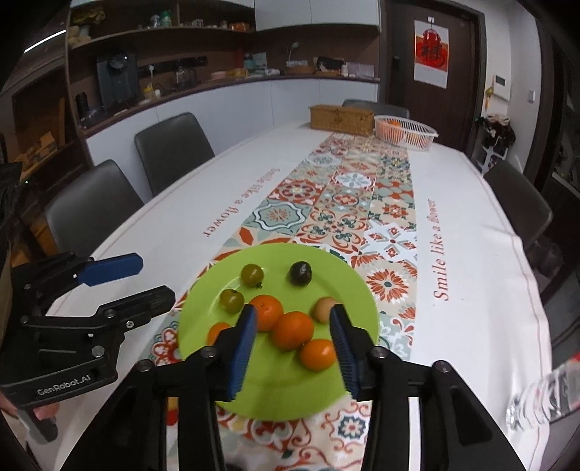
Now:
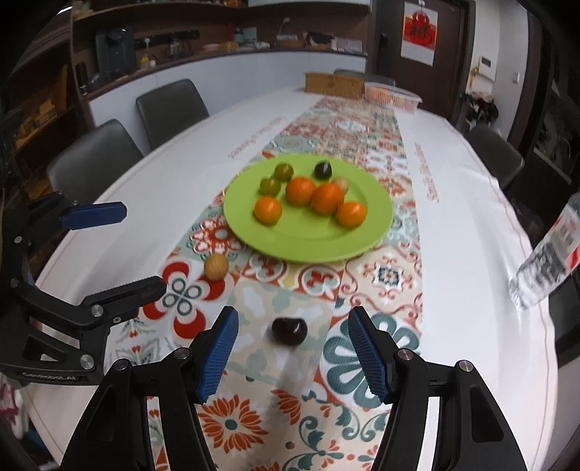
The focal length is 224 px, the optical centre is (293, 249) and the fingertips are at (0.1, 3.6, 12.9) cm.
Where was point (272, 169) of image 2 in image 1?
[239, 270]
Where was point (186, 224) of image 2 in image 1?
[151, 331]
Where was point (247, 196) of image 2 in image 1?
[207, 308]
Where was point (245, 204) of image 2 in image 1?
[203, 321]
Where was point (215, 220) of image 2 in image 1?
[175, 333]
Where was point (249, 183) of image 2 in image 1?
[214, 286]
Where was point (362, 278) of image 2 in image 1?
[319, 429]
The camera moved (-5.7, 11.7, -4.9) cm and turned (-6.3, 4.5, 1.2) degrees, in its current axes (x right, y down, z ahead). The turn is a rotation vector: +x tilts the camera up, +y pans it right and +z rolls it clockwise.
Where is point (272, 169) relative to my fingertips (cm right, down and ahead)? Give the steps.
Match in image 1: (239, 270)
Lens distortion: small
Corrected for the turn = (239, 270) rotated by (6.3, -4.5, -1.2) degrees = (220, 247)
Disparity in y = 247 - 169 = 78 px
Pixels from centre = 247 - 249 = -2 px
Depth = (focal length * move down - pixels from centre * move ahead) / disparity = (224 * 11.7 - (-2) * (-4.9)) / 78 = (2620.8 - 9.8) / 78 = 2611 / 78 = 33.5 cm
Right of the camera ~ -3.3 cm
Down from the camera ~ -12.5 cm
From the fingertips = (right, down, depth) - fingertips = (-3.3, -12.5, 33.5) - (0.1, 3.6, 12.9) = (-3.4, -16.1, 20.6) cm
Between the fingers? no
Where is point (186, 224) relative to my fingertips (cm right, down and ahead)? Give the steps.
Match in image 1: (151, 331)
Lens distortion: too large to triangulate
Depth by eye ~ 27.4 cm
Right of the camera ~ -14.3 cm
Down from the camera ~ -3.3 cm
From the fingertips = (right, down, depth) - fingertips = (-14.3, -3.3, 27.4) - (0.1, 3.6, 12.9) = (-14.4, -6.9, 14.5) cm
Between the fingers? no
